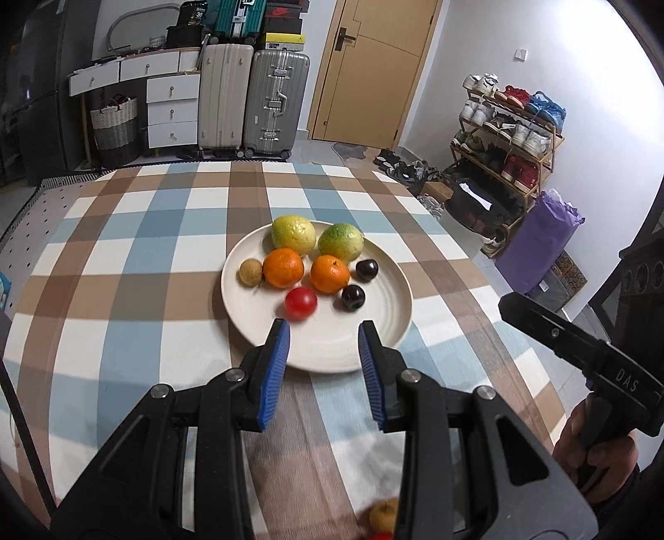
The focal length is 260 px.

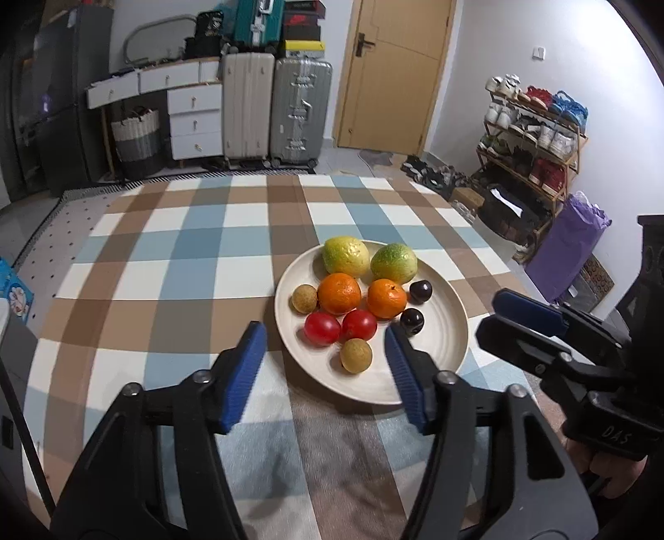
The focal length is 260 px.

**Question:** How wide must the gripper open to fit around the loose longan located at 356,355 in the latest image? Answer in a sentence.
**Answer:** My estimate is 2.7 cm.

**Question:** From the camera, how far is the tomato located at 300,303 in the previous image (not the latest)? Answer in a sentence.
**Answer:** The tomato located at 300,303 in the previous image (not the latest) sits about 22.7 cm away.

